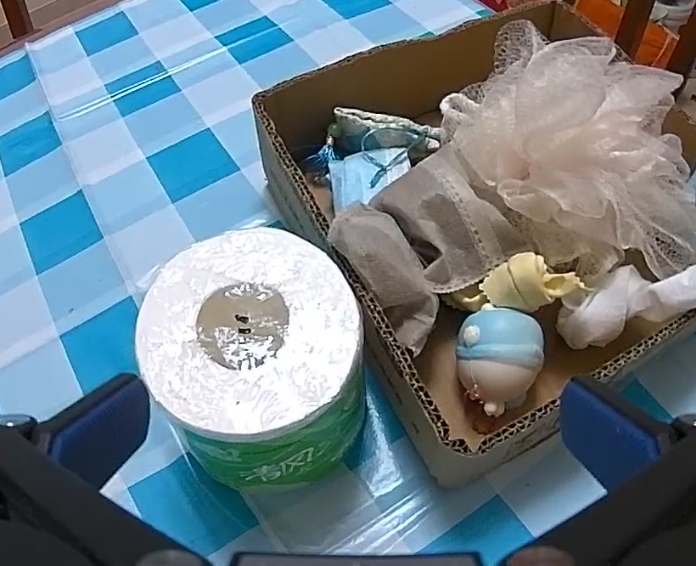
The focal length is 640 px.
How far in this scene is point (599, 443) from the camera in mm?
118

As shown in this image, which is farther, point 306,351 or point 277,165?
point 277,165

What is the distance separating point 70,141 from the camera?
1.579 ft

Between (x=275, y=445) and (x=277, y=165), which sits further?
(x=277, y=165)

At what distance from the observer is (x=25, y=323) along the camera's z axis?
1.273ft

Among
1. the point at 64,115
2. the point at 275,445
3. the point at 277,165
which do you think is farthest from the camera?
the point at 64,115

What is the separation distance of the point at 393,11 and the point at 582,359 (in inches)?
15.15

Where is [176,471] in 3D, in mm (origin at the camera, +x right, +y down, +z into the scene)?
(-95, 106, 335)

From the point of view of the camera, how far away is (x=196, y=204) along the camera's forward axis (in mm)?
440

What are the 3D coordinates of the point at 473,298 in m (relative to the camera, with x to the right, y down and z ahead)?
(0.068, 0.009, 0.342)

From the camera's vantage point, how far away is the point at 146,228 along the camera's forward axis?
429 millimetres

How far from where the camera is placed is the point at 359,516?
0.320 m

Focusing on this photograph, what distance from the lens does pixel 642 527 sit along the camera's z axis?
6.8 centimetres

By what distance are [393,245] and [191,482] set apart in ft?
0.557

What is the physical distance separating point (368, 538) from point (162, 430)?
0.131 meters

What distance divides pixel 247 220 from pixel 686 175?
285 millimetres

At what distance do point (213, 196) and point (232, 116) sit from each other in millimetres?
85

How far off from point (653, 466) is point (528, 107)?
0.261 m

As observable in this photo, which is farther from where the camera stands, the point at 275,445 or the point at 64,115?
the point at 64,115

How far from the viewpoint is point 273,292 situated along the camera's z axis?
27.8 cm

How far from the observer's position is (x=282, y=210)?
0.423 m

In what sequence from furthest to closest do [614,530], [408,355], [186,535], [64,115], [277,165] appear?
[64,115], [277,165], [186,535], [408,355], [614,530]

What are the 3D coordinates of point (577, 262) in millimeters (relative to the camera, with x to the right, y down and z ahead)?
(122, -10, 321)
